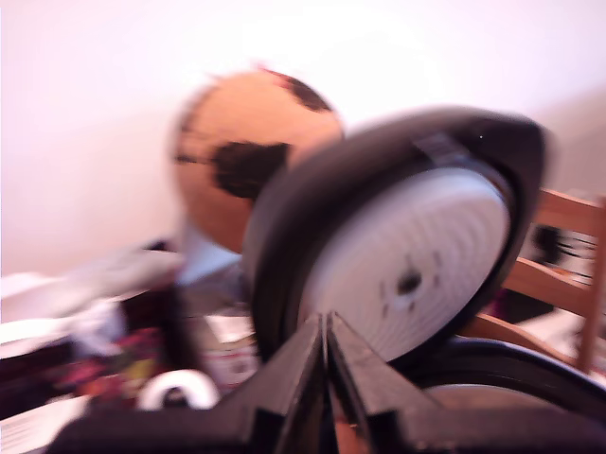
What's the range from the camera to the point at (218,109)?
It's 47.8cm away.
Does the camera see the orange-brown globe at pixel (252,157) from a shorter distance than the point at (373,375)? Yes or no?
no
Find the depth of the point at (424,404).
Roughly 7.7cm.
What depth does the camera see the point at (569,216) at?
About 58.2cm.
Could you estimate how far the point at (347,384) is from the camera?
I'd say 9.2cm.
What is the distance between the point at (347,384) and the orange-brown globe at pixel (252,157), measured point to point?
Looks like 40.3cm.
